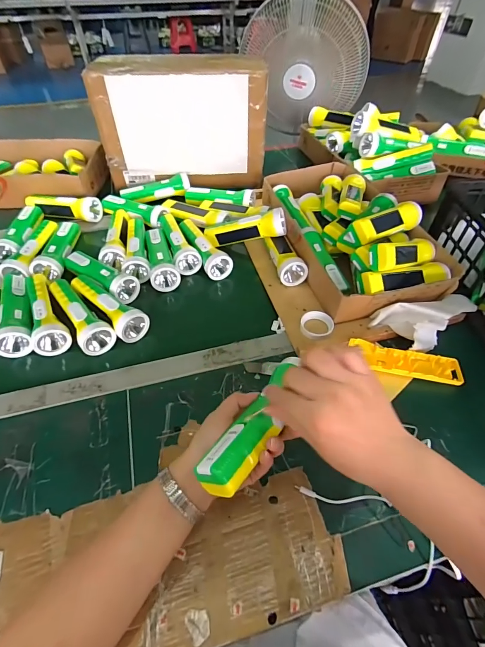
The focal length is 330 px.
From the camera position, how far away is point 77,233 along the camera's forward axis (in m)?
0.729

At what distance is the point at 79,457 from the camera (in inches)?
16.67

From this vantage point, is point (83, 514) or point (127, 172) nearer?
point (83, 514)

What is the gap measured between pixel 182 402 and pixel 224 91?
668mm

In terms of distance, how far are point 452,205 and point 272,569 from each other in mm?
647

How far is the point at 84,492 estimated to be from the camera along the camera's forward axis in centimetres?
39.5

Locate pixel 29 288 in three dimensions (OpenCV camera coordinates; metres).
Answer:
(-0.374, -0.061, 0.582)

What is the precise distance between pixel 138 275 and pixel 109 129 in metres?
0.388

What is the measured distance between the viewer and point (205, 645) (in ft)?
1.016

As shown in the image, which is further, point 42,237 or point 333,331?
point 42,237

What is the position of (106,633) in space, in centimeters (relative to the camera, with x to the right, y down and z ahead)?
(-11.0, 24.9, 26.9)

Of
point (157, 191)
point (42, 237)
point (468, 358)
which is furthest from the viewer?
point (157, 191)

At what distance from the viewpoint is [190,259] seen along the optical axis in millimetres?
657

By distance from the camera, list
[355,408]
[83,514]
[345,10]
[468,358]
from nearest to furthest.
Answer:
1. [355,408]
2. [83,514]
3. [468,358]
4. [345,10]

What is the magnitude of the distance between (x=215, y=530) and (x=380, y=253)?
0.431m

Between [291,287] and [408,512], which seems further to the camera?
[291,287]

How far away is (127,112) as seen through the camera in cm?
74.6

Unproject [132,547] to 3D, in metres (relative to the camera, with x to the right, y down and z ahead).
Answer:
(-0.097, 0.196, 0.292)

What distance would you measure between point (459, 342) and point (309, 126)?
2.579ft

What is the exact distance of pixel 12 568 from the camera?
0.349 m

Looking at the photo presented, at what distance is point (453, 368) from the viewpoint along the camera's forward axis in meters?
0.500

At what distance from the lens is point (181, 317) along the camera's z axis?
0.659m

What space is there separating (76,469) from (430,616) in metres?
0.777
